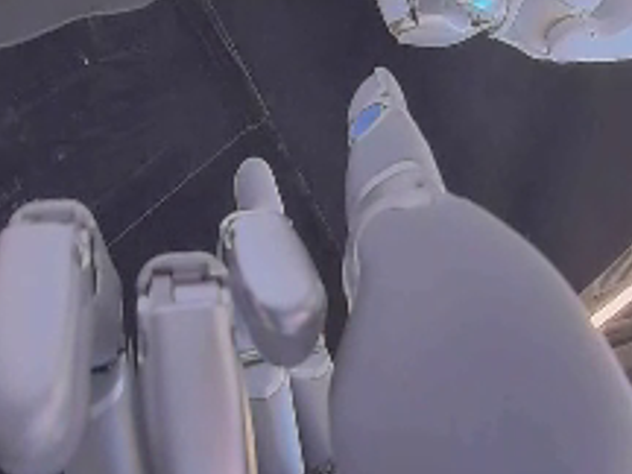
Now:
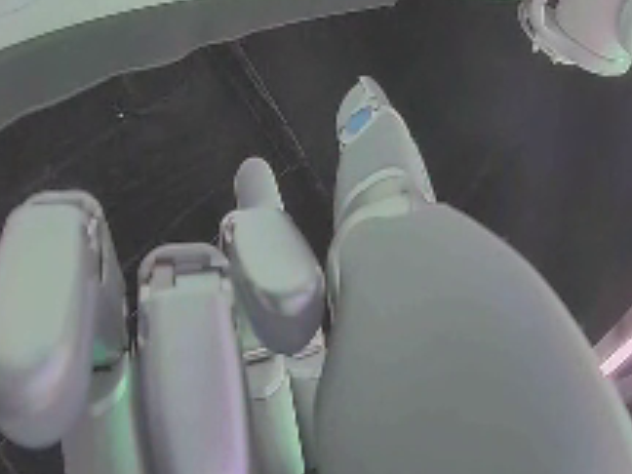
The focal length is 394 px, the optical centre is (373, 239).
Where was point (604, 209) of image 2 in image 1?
[560, 191]
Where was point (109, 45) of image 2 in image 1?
out of view
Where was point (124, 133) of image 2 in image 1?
[88, 79]
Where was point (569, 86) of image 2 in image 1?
[532, 68]
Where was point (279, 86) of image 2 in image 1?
[245, 42]
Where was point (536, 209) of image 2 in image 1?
[494, 185]
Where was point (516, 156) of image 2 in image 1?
[476, 131]
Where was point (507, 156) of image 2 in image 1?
[468, 131]
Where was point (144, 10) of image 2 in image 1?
out of view
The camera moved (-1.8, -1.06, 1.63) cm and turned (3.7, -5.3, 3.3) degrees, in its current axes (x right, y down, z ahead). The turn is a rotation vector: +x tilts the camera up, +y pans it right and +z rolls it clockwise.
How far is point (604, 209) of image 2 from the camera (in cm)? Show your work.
Match in image 1: (560, 191)
Lens distortion: too large to triangulate
Depth by eye: about 106.0 cm
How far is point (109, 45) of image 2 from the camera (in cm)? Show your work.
Match in image 1: out of view, so can't triangulate
Depth by eye: about 23.9 cm
